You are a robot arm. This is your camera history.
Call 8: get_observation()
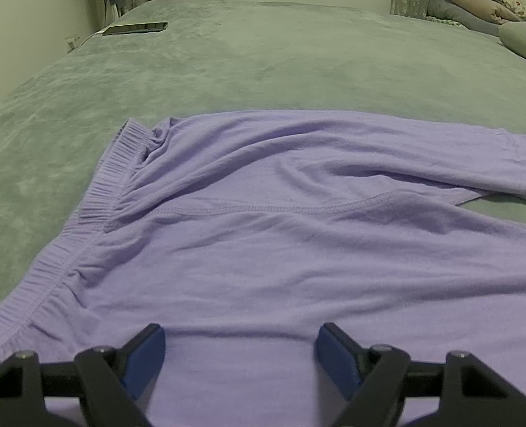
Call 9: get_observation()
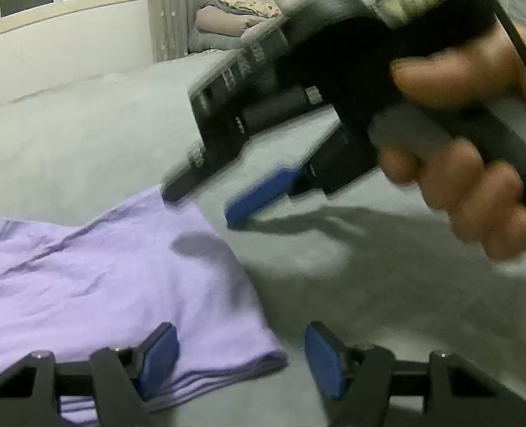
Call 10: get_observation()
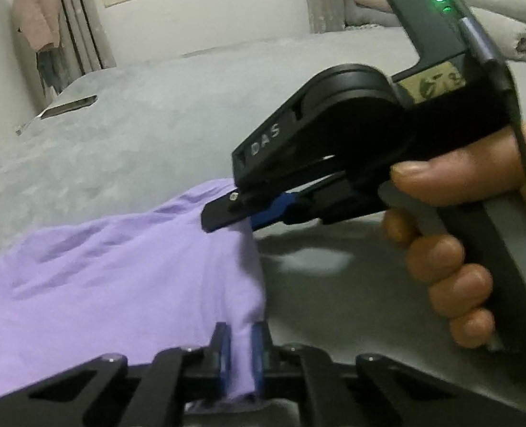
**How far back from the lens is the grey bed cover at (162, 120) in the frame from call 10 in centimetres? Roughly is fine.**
Roughly 53cm

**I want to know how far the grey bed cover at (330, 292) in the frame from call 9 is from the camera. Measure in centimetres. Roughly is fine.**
Roughly 18cm

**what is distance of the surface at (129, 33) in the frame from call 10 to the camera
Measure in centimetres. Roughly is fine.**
Roughly 216cm

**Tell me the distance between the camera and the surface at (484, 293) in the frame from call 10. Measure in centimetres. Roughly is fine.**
Roughly 13cm

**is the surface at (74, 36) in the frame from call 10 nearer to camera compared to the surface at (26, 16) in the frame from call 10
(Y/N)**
N

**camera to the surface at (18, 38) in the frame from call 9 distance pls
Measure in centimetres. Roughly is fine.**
Roughly 178cm

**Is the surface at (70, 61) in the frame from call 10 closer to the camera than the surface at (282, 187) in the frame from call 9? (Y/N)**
N

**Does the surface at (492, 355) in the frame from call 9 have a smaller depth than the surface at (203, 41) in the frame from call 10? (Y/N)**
Y

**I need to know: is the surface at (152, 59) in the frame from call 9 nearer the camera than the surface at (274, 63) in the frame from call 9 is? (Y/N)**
N

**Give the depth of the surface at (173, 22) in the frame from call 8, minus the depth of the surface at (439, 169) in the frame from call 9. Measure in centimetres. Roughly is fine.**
71cm

